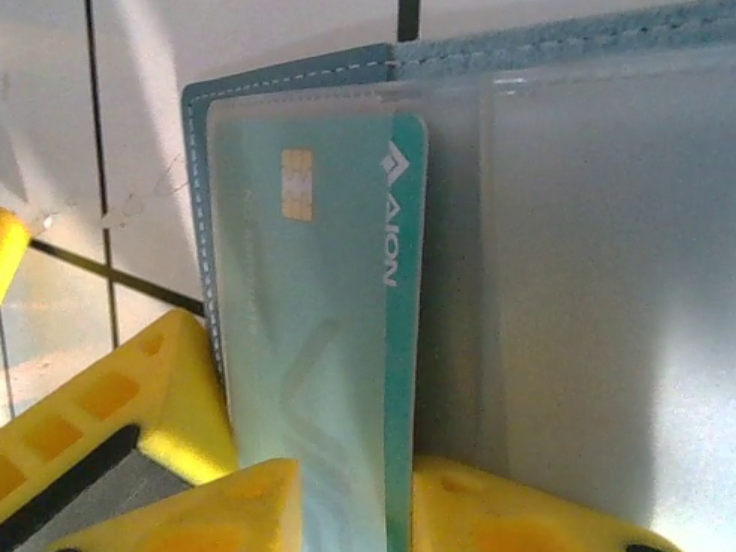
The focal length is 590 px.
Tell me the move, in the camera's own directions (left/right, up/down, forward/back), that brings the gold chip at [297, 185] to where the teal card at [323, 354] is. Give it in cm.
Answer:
0.4 cm right, 2.5 cm down, 0.4 cm forward
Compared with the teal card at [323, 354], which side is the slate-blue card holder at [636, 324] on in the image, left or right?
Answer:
right
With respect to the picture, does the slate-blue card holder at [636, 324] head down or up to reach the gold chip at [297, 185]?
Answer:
up
